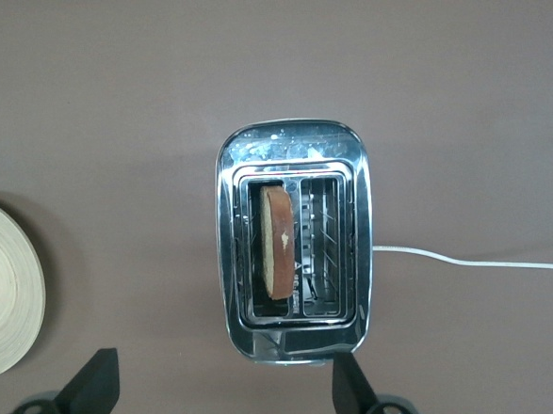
Q: Where does the bread sit laterally compared with the fingertips? In centimetres, please. Positive means right.
A: 3.3
Q: gripper pushed 8.7 centimeters where it points... still short of the bread? Yes or no?
A: Yes
